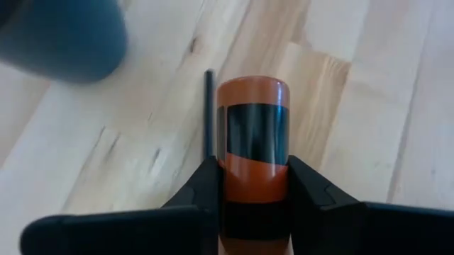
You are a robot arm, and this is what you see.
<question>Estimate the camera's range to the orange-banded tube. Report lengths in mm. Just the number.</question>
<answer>90</answer>
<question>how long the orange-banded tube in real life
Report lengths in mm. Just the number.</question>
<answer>62</answer>
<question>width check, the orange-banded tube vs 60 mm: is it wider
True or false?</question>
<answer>False.</answer>
